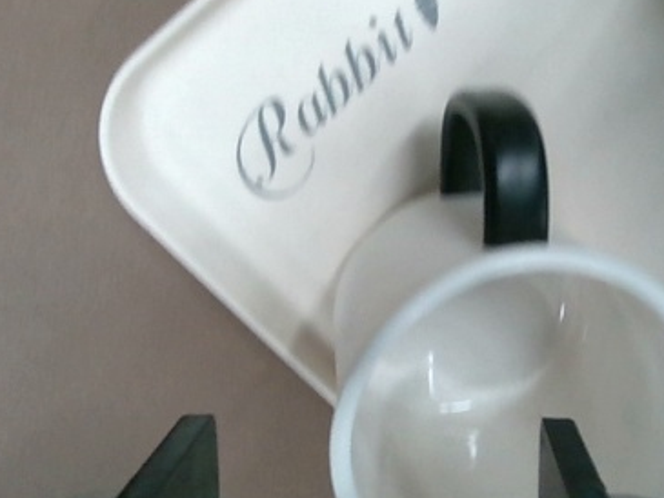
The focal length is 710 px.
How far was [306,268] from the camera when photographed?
24.1 cm

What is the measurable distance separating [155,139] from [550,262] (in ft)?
0.432

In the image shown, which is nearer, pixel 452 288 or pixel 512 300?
pixel 452 288

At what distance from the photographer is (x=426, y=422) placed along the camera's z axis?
25.4 cm

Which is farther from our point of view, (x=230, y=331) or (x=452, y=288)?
(x=230, y=331)

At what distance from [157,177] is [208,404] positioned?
8.4 cm

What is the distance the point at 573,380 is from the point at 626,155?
0.079 m

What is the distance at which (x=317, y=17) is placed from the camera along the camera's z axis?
0.216 metres

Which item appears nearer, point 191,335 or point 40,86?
point 40,86

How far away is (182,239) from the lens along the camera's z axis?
0.764 feet

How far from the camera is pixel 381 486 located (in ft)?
0.621

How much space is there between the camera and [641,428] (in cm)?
19.3

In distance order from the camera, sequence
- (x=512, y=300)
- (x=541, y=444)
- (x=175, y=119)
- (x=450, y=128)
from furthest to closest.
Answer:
1. (x=512, y=300)
2. (x=175, y=119)
3. (x=450, y=128)
4. (x=541, y=444)

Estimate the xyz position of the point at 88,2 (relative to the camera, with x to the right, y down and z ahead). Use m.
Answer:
(-0.073, -0.074, 0.217)

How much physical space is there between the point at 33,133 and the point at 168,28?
54 mm

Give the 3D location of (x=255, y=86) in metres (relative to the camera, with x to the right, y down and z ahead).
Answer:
(-0.024, -0.051, 0.222)

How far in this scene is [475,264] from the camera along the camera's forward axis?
153 mm

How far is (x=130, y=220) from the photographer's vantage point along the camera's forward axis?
0.238m

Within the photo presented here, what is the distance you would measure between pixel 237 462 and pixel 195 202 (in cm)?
9.8

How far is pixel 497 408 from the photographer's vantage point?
256 millimetres

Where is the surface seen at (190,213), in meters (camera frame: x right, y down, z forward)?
(-0.045, -0.012, 0.233)

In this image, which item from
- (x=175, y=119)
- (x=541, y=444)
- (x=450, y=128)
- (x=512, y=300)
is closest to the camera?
(x=541, y=444)
